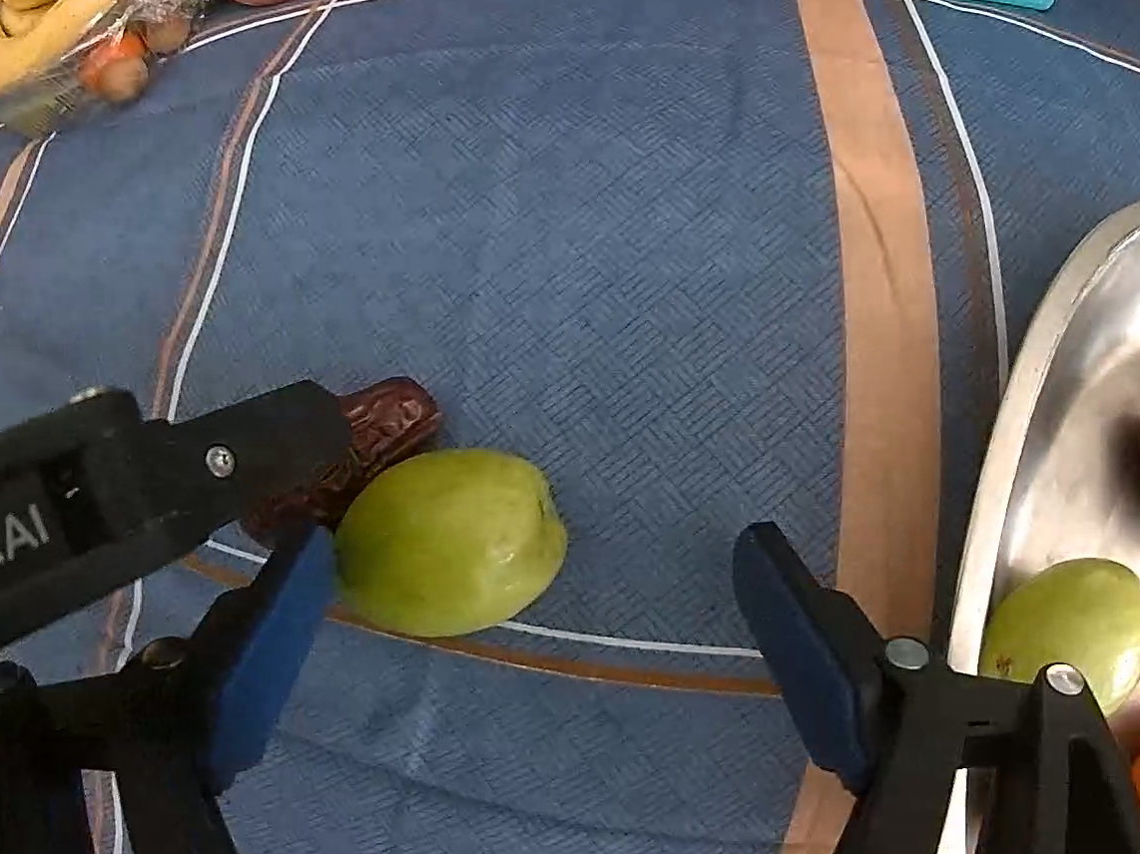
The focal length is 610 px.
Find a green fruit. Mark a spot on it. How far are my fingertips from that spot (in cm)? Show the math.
Where the fingertips would meet: pixel (534, 536), depth ≈ 12.9 cm
Green fruit: pixel (451, 544), depth ≈ 10.6 cm
Ahead = object depth - fingertip depth = 10.6 - 12.9 = -2.3 cm
Right of the fingertips ≈ -1.5 cm
Down from the fingertips ≈ -0.5 cm
Distance = √(ahead² + right² + down²) = √((-2.3)² + (-1.5)² + (-0.5)²) = 2.8 cm
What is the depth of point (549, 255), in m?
0.15
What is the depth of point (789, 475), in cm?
12.3
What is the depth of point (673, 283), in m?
0.14
